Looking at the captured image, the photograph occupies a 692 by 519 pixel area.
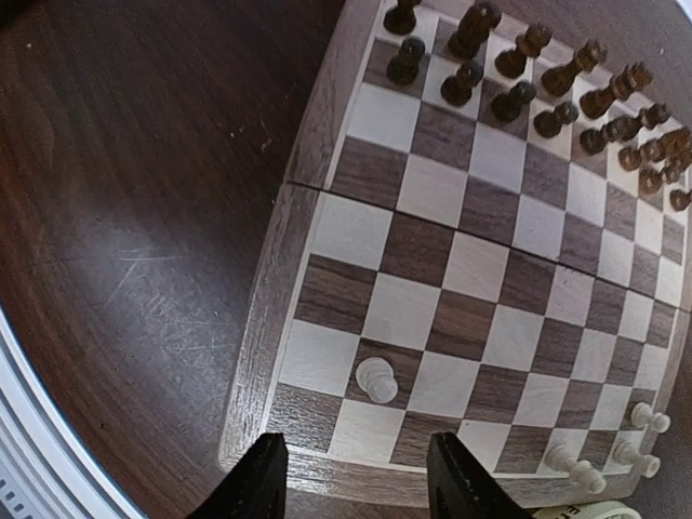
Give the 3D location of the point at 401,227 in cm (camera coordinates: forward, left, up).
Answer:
(16.4, -2.3, 1.3)

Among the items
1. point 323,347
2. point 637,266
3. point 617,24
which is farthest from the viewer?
point 617,24

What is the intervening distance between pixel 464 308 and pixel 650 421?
6.19 inches

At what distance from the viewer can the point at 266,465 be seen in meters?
0.07

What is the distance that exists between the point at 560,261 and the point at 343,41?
6.30 inches

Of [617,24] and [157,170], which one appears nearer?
[157,170]

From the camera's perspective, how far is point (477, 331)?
16.6 cm

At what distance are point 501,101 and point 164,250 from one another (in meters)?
0.19

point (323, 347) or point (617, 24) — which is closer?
point (323, 347)

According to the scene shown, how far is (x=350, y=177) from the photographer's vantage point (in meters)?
0.16

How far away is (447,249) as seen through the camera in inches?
6.51

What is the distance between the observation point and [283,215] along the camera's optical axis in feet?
0.52

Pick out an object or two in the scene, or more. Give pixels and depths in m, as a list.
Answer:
- chessboard [270, 324]: 0.156 m

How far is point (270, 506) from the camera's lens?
0.07 metres

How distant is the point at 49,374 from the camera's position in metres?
0.16

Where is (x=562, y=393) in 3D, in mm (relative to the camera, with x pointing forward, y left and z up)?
(171, -117, -76)

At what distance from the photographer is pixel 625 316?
0.580 ft

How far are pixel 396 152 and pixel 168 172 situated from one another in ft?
0.39
